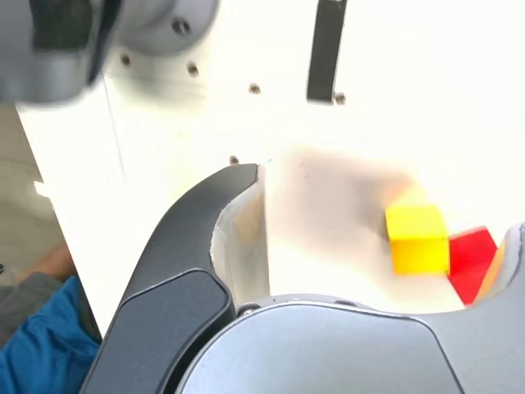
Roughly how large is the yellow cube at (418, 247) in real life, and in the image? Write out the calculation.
Real size ≈ 5.9 cm
Edges: (413, 201), (421, 273)
Size in pixels = sqrt((421 - 413)^2 + (273 - 201)^2) = 72 px
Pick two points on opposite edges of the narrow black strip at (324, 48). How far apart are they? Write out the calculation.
Real size ≈ 1.8 cm
Edges: (312, 47), (338, 51)
Size in pixels = sqrt((338 - 312)^2 + (51 - 47)^2) = 26 px
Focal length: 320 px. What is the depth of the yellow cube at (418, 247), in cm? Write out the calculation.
Depth = focal length * real size / size in pixels = 320 * 5.9 / 72 = 26.2 cm
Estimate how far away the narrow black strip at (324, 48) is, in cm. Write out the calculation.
Depth = focal length * real size / size in pixels = 320 * 1.8 / 26 = 22.2 cm
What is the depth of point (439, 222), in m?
0.241
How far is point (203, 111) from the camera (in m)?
0.267
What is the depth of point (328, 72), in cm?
22.7
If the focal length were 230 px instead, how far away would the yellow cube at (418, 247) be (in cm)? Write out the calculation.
Depth = focal length * real size / size in pixels = 230 * 5.9 / 72 = 18.8 cm
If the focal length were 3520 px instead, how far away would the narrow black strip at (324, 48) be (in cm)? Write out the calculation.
Depth = focal length * real size / size in pixels = 3520 * 1.8 / 26 = 243.7 cm
